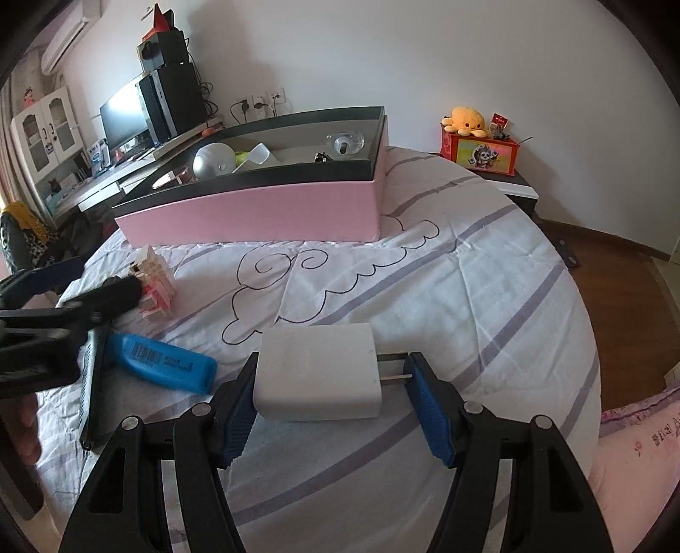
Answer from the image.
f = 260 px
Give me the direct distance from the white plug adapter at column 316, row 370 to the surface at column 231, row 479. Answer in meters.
0.064 m
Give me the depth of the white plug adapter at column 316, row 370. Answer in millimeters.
95 mm
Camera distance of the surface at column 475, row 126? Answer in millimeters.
776 mm
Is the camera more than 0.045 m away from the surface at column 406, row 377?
yep
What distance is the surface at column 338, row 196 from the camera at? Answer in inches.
6.1 in
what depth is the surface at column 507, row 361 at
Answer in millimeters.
103 mm
